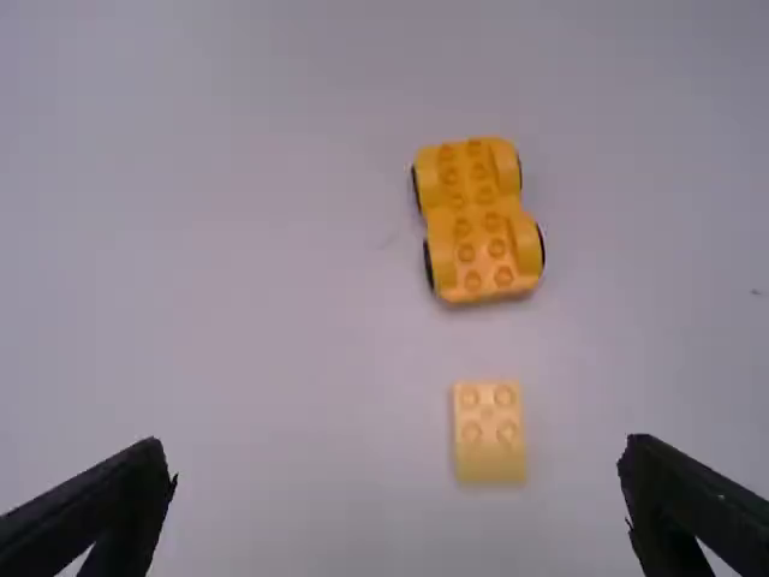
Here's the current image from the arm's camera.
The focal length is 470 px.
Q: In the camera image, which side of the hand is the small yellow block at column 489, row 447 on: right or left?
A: right
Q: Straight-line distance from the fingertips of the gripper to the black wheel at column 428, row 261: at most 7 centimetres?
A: No
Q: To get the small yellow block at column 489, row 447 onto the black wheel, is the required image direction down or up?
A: up
